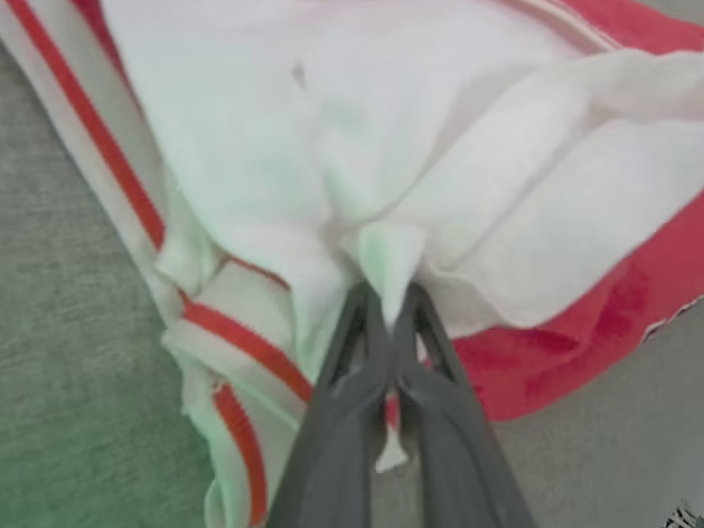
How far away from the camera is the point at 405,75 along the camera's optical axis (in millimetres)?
136

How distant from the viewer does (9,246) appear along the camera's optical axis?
0.10 metres

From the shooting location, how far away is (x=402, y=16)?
0.469ft

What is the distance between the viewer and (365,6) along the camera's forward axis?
139mm

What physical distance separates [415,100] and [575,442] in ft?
0.40

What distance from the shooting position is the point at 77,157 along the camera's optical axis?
0.368 ft

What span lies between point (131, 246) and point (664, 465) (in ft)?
0.65

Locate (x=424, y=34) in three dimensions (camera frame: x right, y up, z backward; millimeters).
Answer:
(19, 62, -142)

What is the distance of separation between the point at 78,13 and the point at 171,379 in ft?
0.24

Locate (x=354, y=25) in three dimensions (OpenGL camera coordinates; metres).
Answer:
(0.000, 0.060, -0.135)

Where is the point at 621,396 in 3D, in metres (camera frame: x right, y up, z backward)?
(0.096, -0.048, -0.196)

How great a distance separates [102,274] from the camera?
110mm

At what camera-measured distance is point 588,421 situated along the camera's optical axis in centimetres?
18.4

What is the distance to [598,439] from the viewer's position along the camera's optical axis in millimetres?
184

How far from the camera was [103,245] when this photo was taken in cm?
11.1

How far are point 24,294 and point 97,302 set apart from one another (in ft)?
0.04
